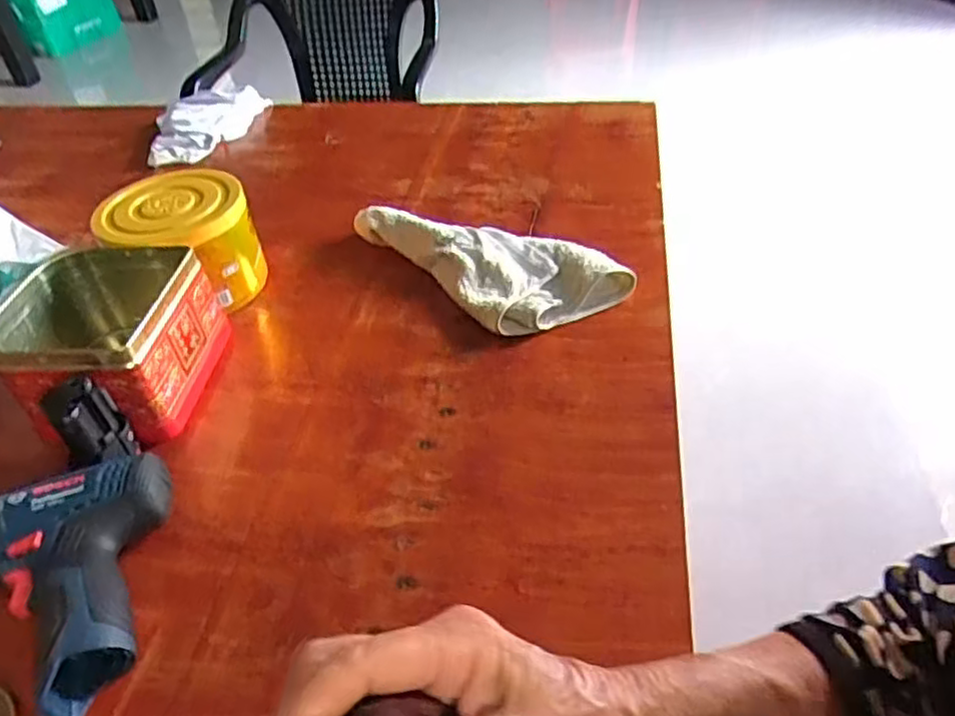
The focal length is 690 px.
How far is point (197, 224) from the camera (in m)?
0.631
